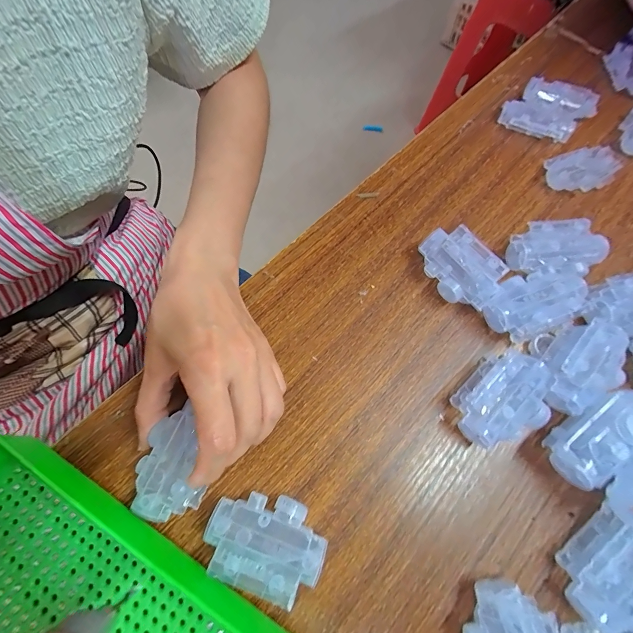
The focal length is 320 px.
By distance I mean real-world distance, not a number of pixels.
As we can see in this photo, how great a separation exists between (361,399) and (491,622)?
13.9 centimetres

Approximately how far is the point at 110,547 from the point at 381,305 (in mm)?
242

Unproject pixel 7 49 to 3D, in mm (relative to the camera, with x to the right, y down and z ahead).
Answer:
(-149, -129, 154)

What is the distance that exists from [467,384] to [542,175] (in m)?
0.220

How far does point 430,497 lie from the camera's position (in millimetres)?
215

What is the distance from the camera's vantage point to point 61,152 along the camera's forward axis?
0.647ft

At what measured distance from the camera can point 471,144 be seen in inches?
12.44

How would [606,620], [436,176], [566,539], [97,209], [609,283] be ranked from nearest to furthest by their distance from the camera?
1. [606,620]
2. [566,539]
3. [609,283]
4. [97,209]
5. [436,176]

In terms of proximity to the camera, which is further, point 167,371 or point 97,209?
point 97,209

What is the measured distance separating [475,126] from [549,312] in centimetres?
21.1

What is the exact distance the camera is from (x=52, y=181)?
0.204 metres

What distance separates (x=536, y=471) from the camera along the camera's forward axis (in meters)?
0.221

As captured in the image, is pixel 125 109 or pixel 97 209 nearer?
pixel 125 109

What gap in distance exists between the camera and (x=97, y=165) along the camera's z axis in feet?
0.699

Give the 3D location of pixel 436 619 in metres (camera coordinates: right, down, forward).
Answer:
(0.072, 0.181, 0.192)

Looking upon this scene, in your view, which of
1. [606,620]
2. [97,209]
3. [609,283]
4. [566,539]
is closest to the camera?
[606,620]

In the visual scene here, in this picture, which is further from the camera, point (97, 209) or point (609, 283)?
point (97, 209)

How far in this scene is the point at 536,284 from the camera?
24.3 cm

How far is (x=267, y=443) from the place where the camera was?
8.93 inches

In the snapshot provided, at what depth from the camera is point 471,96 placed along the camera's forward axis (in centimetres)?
37.6

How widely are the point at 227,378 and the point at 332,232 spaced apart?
0.163 m

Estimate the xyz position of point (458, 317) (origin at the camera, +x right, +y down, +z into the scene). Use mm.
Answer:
(114, 1, 258)

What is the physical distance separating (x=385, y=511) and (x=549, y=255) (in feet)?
0.736
